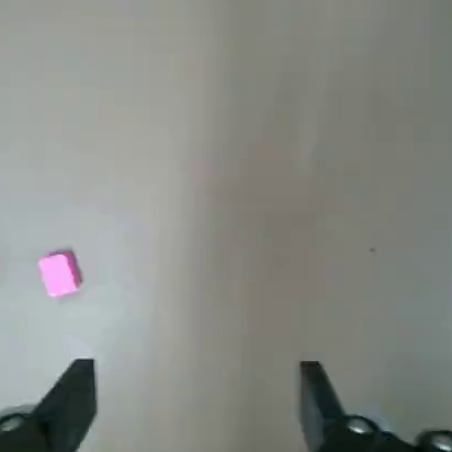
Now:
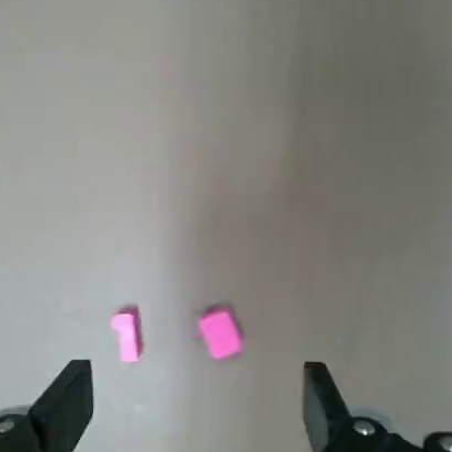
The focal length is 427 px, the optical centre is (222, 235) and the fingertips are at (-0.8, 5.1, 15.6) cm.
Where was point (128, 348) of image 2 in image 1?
out of view
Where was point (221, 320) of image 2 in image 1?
[57, 262]
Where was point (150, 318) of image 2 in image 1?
out of view
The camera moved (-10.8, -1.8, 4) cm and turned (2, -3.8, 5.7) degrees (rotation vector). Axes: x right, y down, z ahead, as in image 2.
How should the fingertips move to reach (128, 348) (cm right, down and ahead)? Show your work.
In image 1: out of view, so can't triangulate
Depth by eye ≈ 32.1 cm
Right of the camera = (x - centre x) * depth / focal length = (128 - 222) * 32.1 / 427 = -7.1 cm
Down from the camera = (y - centre y) * depth / focal length = (348 - 235) * 32.1 / 427 = 8.5 cm
Offset = (right, down, depth) - fingertips = (-7.1, 8.5, 32.1) - (-0.8, 5.1, 15.6) = (-6.3, 3.4, 16.5) cm
Between the fingers? no
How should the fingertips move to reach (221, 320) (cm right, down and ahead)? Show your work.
In image 1: (57, 262)
Lens distortion: small
Corrected for the turn = (57, 262) rotated by (-2, 3.8, -5.7) degrees = (92, 291)
Parallax in x = 92 - 221 = -129 px
Pixels from centre = 92 - 222 = -130 px
Depth = (focal length * move right - pixels from centre * move ahead) / parallax = (427 * (-10.8) - (-130) * 4) / (-129) = (-4611.6 - (-520)) / (-129) = -4091.6 / (-129) = 31.7 cm
Right of the camera = (x - centre x) * depth / focal length = (221 - 222) * 31.7 / 427 = -0.1 cm
Down from the camera = (y - centre y) * depth / focal length = (320 - 235) * 31.7 / 427 = 6.3 cm
Offset = (right, down, depth) - fingertips = (-0.1, 6.3, 31.7) - (-0.8, 5.1, 15.6) = (0.7, 1.2, 16.1) cm
Between the fingers? no
